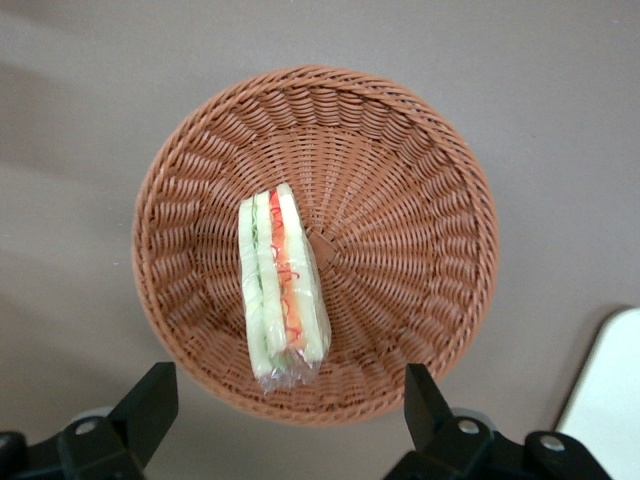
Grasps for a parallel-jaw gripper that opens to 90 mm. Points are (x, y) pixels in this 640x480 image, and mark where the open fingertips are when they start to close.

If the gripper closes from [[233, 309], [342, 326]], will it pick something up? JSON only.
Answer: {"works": true}

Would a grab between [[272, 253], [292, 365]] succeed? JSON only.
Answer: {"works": false, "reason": "slips"}

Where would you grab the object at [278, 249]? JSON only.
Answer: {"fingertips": [[228, 310], [332, 293]]}

